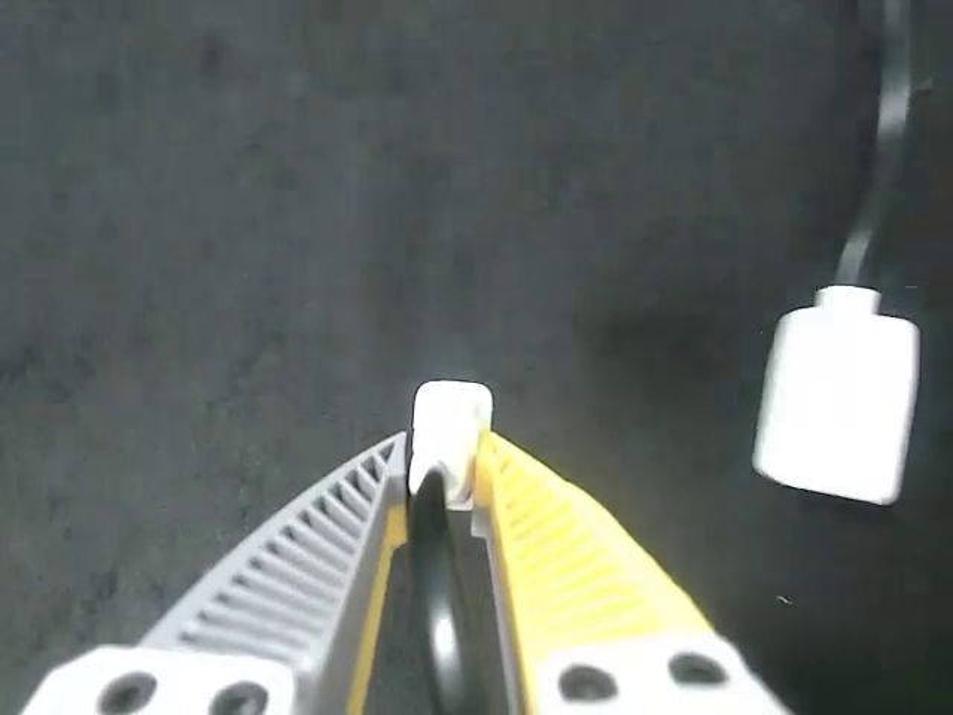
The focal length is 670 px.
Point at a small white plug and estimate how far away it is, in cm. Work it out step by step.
Pixel: (448, 416)
Edges: (412, 440), (477, 447)
Size in the image = sqrt((477 - 412)^2 + (447 - 440)^2) = 65 px
Actual size: about 1.3 cm
Distance = focal length * actual size / size in the image = 670 * 1.3 / 65 = 13.4 cm
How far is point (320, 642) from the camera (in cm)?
8.0
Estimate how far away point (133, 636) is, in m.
0.22
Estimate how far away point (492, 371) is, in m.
0.21
